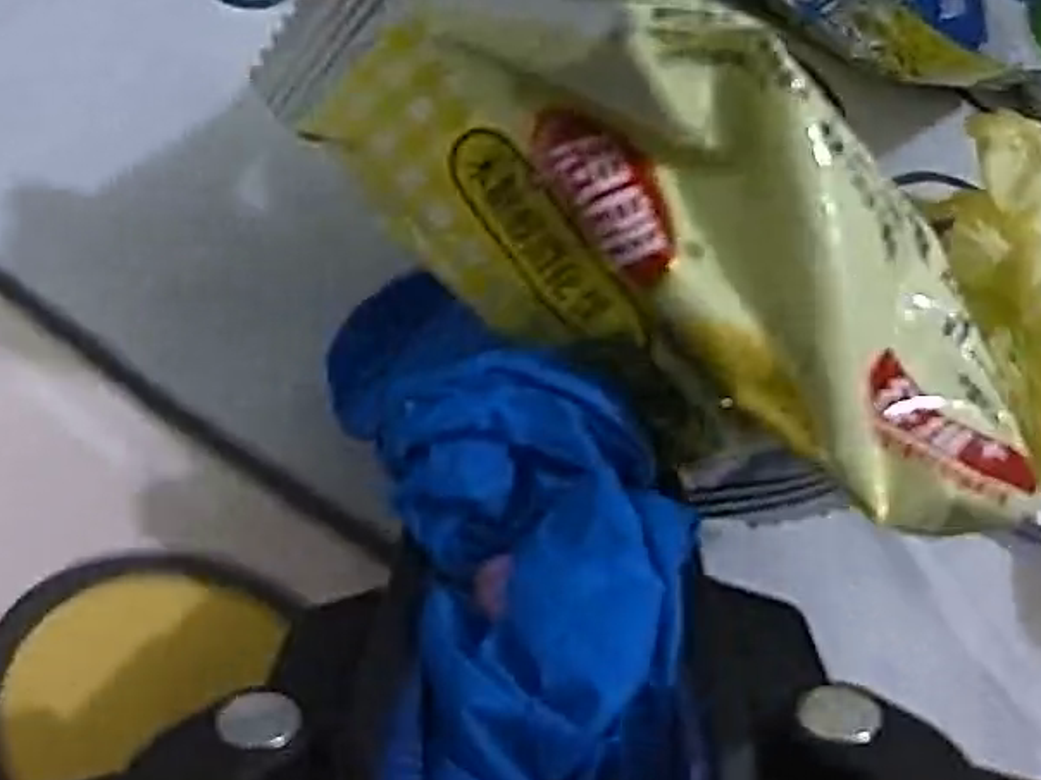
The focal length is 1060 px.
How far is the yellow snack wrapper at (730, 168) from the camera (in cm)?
11.0
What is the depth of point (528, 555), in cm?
9.7
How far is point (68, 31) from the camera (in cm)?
17.0
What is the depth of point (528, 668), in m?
0.09
